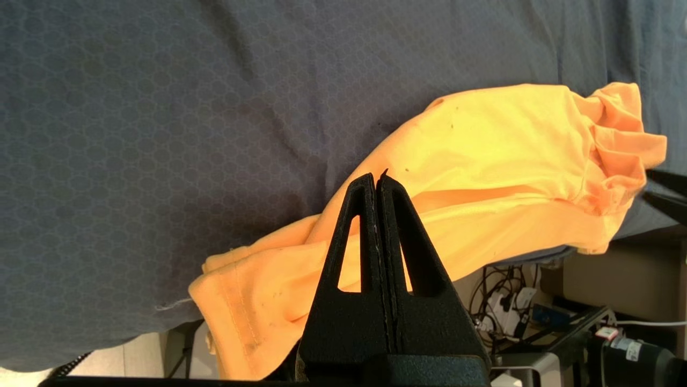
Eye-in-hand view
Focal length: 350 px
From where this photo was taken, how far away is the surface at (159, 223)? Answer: about 17.2 cm
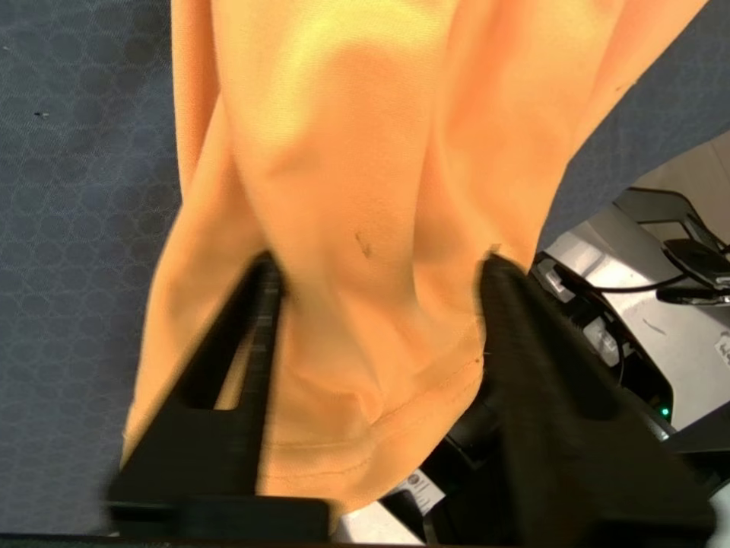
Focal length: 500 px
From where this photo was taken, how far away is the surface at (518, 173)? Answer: about 12.6 cm
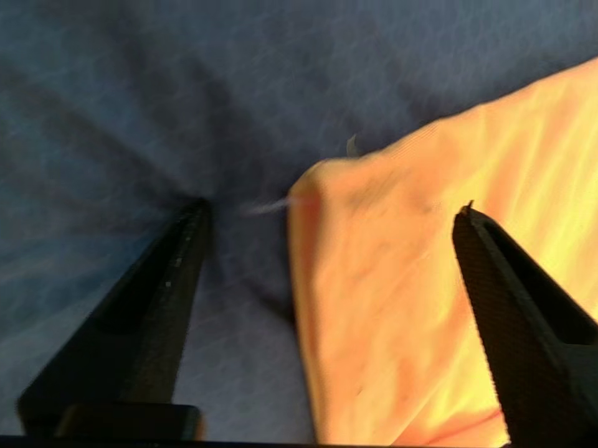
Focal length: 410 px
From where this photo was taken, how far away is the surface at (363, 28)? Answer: about 13.0 cm
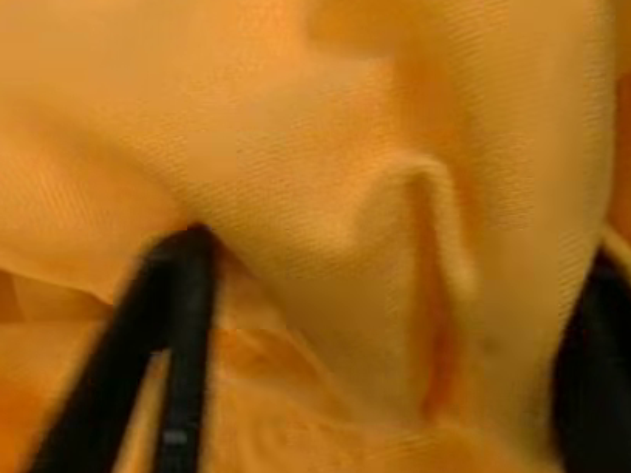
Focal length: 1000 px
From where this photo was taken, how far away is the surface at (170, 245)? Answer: about 12.3 cm
